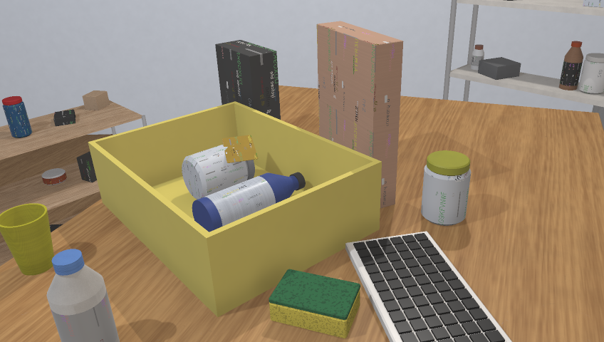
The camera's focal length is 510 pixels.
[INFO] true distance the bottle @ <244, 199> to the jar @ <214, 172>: 106 mm
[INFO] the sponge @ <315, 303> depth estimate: 616 mm
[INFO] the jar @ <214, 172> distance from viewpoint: 880 mm
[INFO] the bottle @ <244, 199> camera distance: 804 mm
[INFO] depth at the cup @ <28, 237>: 712 mm
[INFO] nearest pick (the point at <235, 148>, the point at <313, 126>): the point at <235, 148>
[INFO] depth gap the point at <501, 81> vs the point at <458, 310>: 1169 mm
